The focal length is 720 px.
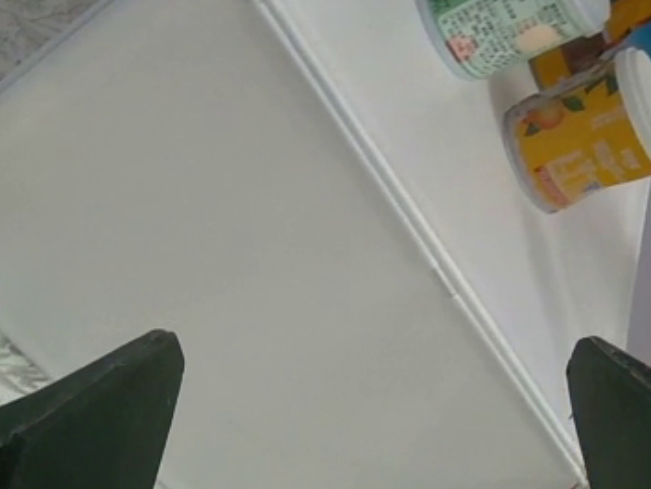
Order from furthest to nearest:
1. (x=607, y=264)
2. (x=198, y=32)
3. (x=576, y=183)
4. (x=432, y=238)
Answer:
(x=607, y=264)
(x=576, y=183)
(x=432, y=238)
(x=198, y=32)

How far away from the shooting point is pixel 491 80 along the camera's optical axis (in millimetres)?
380

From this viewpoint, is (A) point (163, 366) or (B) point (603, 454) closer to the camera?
(B) point (603, 454)

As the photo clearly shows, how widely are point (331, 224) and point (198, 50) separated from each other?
8.0 centimetres

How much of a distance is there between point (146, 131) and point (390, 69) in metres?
0.100

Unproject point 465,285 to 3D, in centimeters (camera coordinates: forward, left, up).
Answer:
(28.1, -5.6, -1.6)

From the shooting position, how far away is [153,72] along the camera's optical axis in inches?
10.62

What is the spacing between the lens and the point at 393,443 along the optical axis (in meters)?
0.359

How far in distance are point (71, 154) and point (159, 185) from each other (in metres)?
0.043

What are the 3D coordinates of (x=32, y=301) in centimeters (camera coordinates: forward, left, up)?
(41.5, 16.4, -3.2)

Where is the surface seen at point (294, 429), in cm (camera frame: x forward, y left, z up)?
(38.9, 1.7, -10.0)

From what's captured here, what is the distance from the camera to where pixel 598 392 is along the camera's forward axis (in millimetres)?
125

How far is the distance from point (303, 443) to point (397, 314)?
5.16 inches

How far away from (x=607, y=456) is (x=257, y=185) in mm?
191

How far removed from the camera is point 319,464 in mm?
401

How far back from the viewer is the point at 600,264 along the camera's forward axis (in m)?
0.412

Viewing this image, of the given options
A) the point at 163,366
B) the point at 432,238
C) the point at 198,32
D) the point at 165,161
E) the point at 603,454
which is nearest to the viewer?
the point at 603,454

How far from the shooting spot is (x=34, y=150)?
0.326 meters

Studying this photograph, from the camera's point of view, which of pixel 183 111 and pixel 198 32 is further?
pixel 183 111

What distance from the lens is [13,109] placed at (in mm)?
315

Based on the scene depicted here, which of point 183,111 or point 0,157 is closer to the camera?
point 183,111

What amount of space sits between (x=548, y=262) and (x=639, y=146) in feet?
0.236

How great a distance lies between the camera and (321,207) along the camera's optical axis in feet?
0.915
